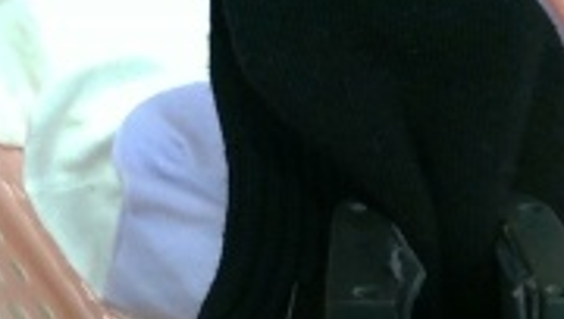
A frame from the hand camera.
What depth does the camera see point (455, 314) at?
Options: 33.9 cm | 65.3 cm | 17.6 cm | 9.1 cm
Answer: 9.1 cm
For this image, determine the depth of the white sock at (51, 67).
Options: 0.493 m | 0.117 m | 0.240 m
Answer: 0.240 m
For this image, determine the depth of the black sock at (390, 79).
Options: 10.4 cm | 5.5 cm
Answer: 10.4 cm
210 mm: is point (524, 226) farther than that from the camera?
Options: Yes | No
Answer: No
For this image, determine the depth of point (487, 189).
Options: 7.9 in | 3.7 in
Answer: 3.7 in
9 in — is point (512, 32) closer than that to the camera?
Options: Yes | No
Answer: Yes
